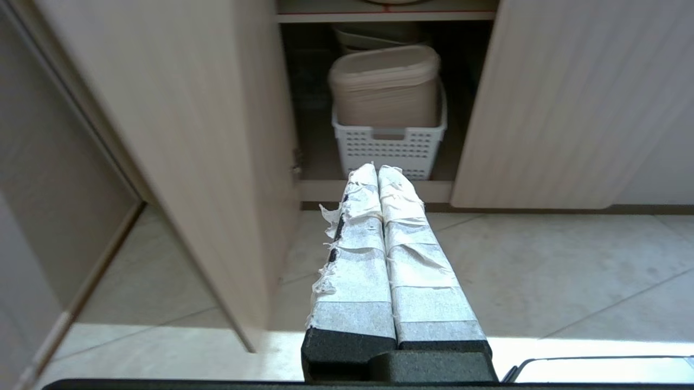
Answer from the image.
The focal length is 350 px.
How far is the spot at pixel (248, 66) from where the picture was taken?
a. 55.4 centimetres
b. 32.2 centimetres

a.

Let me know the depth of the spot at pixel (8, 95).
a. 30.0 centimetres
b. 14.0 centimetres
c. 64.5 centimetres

c.

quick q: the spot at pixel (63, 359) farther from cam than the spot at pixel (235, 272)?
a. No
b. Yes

b.

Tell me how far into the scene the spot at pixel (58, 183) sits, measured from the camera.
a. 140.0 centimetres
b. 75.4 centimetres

b.

